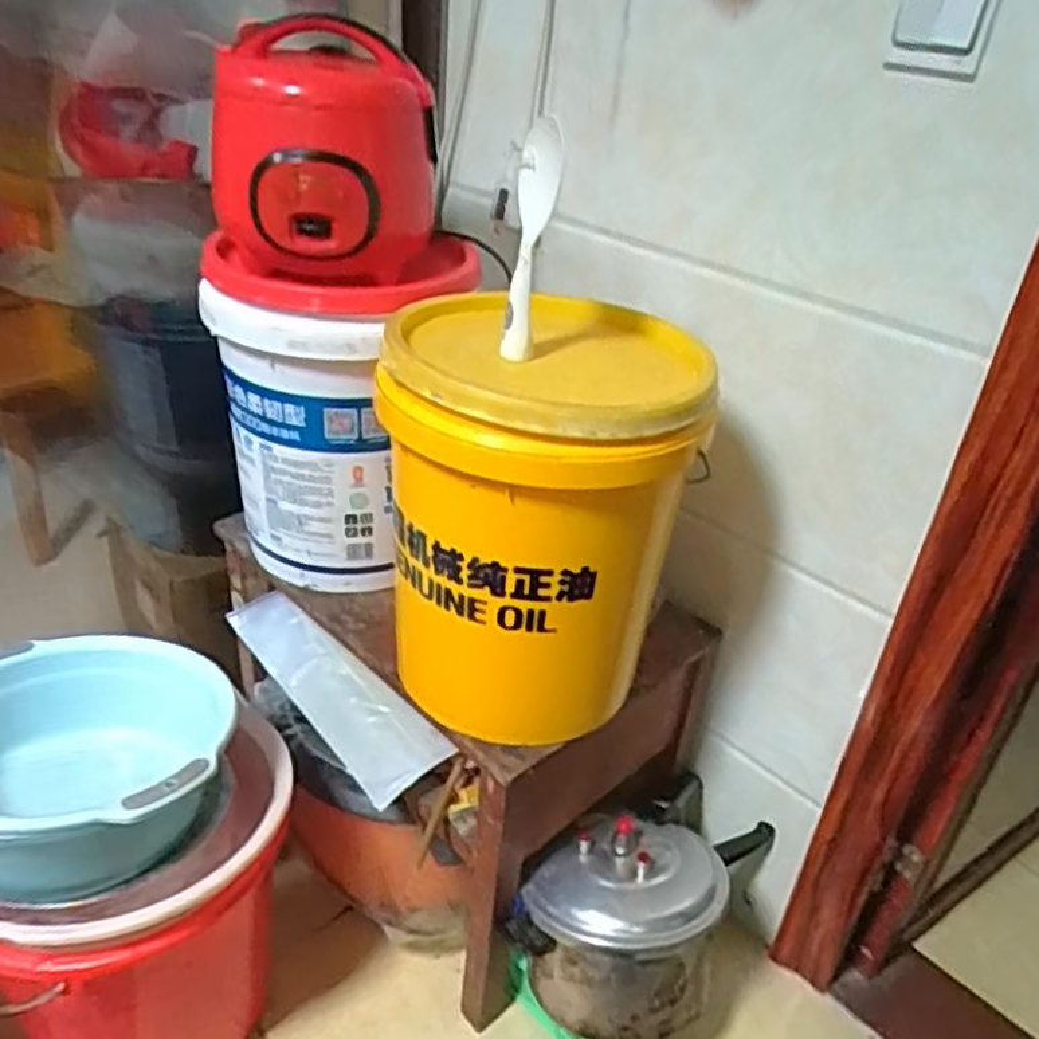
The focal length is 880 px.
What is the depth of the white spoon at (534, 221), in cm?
75.0
